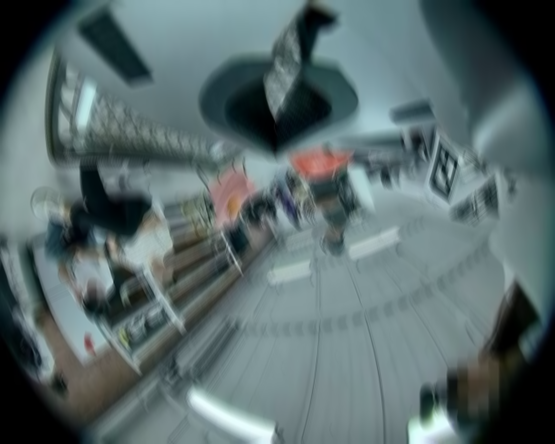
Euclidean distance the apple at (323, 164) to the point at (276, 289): 13 feet
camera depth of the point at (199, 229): 8 feet
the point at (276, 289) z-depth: 11 feet
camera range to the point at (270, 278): 11 feet
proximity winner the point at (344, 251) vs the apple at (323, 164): the apple at (323, 164)
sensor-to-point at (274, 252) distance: 18 feet
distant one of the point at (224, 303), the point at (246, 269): the point at (246, 269)
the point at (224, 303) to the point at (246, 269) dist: 5 feet
